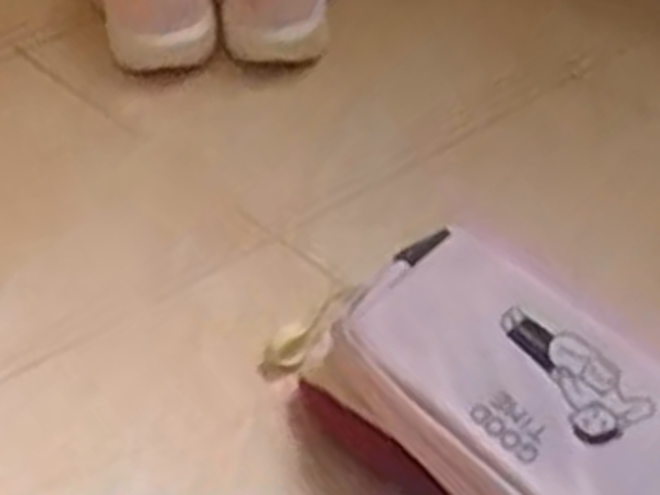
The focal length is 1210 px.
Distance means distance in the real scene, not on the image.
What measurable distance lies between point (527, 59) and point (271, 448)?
1.817 feet

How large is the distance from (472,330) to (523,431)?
0.059 m

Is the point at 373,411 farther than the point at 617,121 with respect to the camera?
No

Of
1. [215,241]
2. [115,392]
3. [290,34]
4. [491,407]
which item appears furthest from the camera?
[290,34]

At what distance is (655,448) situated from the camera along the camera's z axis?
53.6 cm

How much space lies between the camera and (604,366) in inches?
22.03

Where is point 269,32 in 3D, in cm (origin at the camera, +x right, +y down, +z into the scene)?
(-4.4, -15.7, 88.5)

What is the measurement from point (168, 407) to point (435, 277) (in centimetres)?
15.8

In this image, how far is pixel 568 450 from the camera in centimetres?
54.1

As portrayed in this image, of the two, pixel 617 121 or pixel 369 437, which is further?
pixel 617 121

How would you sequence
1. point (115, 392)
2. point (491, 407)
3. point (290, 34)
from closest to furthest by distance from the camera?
point (491, 407)
point (115, 392)
point (290, 34)

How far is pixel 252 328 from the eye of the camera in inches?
26.69

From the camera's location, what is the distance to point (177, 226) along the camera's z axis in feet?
2.488

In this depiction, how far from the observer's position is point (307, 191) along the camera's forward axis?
79.7 cm

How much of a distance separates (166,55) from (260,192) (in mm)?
151

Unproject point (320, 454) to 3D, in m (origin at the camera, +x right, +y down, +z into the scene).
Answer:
(-0.005, 0.102, 0.605)

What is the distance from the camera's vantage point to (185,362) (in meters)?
0.666

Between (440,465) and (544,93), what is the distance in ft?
1.805

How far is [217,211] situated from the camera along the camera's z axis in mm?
776

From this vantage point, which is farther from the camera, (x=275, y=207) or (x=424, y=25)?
(x=424, y=25)

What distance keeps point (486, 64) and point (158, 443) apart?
0.590 m

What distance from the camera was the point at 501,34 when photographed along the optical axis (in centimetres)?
108.1

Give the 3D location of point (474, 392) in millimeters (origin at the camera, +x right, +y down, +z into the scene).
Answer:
(67, 67, 564)
